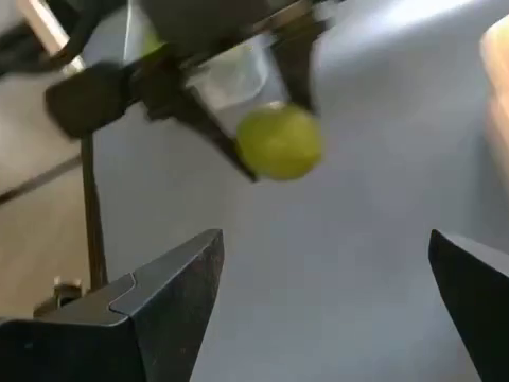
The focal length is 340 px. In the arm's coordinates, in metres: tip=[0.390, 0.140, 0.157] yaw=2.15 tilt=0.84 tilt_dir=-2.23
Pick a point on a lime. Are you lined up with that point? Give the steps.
Lime: pixel (279, 139)
Going straight down, the gripper lands at: (393, 303)
Gap right in the picture ≈ -0.044 m
Gap up in the picture ≈ 0.079 m
Picture right, in the arm's axes = (cos(yaw), sin(yaw)) = (cos(2.15), sin(2.15)) = (-0.547, 0.837)
Picture up, in the arm's axes = (-sin(yaw), cos(yaw)) = (-0.837, -0.547)
Move = gap right × picture right + gap up × picture up = -0.044 × (-0.547, 0.837) + 0.079 × (-0.837, -0.547) = (-0.042, -0.080) m
New position = tip + move = (0.390, 0.140) + (-0.042, -0.080) = (0.348, 0.060) m
Distance to move = √((-0.042)² + (-0.080)²) = 0.090 m
Lined up (within 0.02 m)? 0.090 ≥ 0.02, so no
